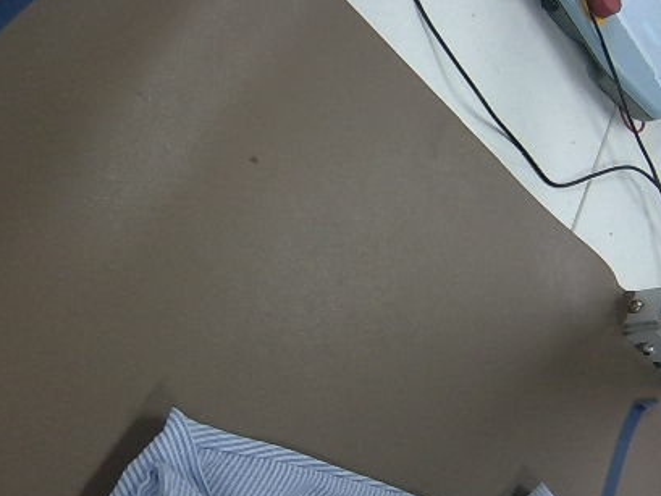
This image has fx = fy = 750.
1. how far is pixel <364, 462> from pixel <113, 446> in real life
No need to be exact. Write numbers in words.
twelve centimetres
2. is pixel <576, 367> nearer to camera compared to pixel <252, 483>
no
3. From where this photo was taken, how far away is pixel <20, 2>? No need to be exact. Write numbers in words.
twenty-nine centimetres
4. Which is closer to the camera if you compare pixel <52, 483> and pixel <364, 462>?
pixel <52, 483>
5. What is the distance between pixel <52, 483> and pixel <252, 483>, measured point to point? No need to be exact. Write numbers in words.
eight centimetres
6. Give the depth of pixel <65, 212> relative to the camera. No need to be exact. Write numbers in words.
twenty-nine centimetres
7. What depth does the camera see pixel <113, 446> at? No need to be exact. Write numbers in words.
twenty-eight centimetres
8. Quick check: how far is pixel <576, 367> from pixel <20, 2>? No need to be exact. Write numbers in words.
thirty-five centimetres
